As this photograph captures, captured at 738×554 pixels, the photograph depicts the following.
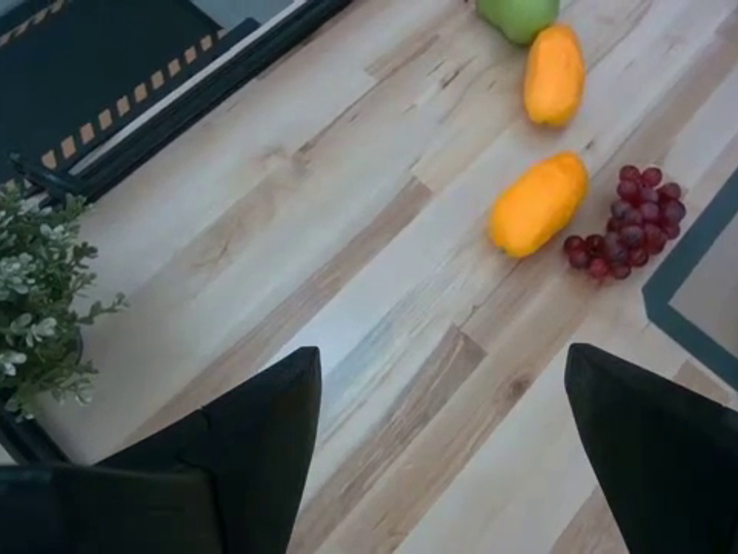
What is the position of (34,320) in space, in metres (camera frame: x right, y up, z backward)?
(-0.192, -0.025, -0.296)

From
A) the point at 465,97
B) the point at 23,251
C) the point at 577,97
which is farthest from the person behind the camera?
the point at 465,97

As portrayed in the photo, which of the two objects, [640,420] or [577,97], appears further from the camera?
[577,97]

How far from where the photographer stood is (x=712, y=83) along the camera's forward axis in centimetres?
51.0

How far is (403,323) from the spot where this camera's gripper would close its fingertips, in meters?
0.32

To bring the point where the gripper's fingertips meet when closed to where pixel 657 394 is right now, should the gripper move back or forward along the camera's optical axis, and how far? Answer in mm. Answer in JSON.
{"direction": "back", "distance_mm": 33}

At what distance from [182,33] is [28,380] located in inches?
62.34

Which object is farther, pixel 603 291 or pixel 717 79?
pixel 717 79

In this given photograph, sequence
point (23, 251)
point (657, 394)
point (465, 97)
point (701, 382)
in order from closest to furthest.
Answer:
point (657, 394) < point (23, 251) < point (701, 382) < point (465, 97)

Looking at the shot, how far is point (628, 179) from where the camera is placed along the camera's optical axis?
0.43m

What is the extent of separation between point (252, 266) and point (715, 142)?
1.561 feet

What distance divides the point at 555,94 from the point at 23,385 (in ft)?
1.57

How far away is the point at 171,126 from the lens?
1.602 ft

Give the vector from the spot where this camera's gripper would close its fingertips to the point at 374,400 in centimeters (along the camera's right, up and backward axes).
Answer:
(-1.2, -8.1, -30.0)

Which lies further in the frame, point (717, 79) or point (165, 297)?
point (717, 79)

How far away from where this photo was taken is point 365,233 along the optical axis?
45.9 cm

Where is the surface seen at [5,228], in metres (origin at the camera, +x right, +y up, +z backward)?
(-0.206, 0.027, -0.293)

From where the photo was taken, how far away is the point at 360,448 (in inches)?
15.60

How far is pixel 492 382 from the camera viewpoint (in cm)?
41.1

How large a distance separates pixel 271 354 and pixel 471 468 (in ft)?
0.61

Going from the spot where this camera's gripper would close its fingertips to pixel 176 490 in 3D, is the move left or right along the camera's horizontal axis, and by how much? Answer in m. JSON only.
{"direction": "left", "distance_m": 0.037}

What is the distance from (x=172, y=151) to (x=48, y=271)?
21.5cm

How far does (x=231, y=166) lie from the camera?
484 mm

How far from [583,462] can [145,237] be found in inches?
16.67

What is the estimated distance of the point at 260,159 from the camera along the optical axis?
0.49 m

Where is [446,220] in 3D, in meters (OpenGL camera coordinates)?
(0.073, 0.052, -0.462)

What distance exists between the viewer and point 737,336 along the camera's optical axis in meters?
0.42
